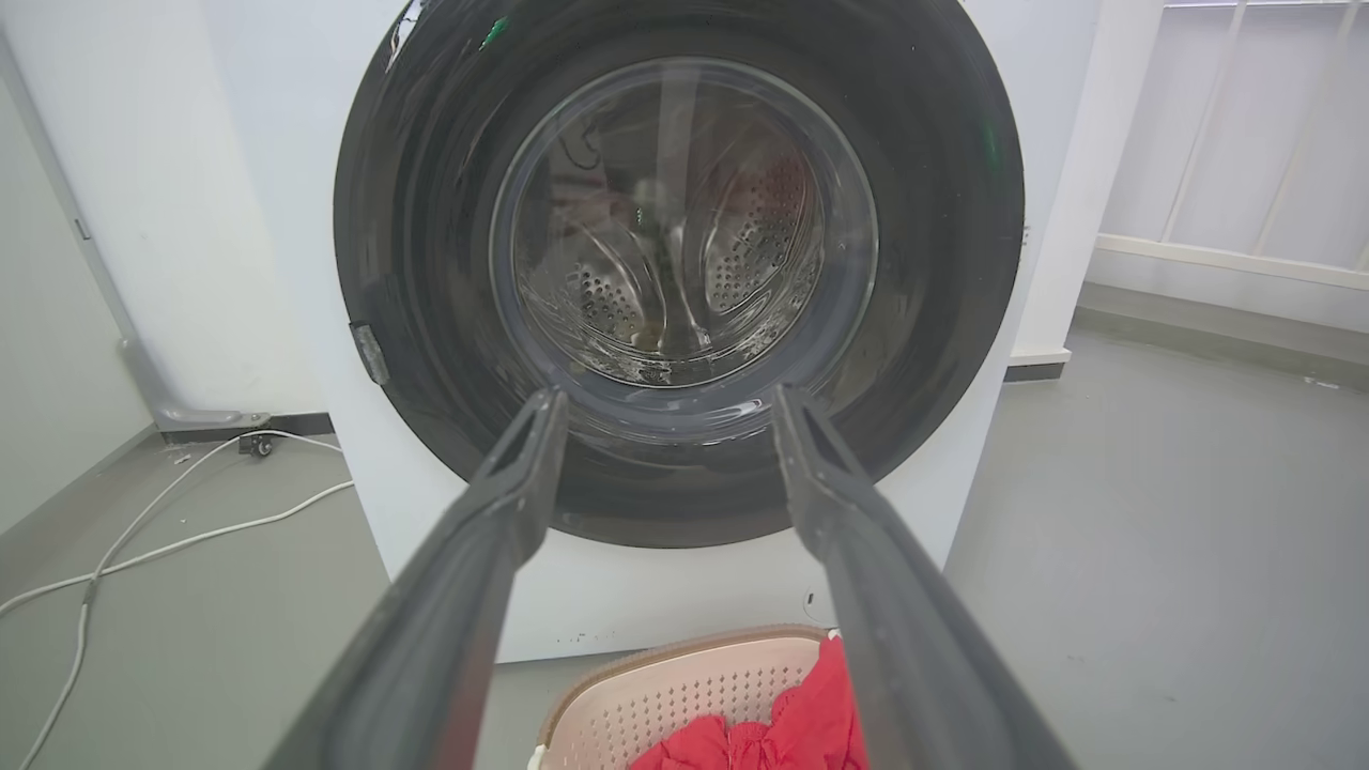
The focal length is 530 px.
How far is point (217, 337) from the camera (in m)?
0.97
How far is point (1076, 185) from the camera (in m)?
1.04
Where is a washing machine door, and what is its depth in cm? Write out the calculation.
Position in the image: (428, 268)
Edge pixels: (339, 274), (1015, 274)
Apparent size = 1015 - 339 = 676 px
Actual size ≈ 48.9 cm
Distance = focal length * actual size / apparent size = 530 * 48.9 / 676 = 38.3 cm
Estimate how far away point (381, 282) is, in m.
0.36
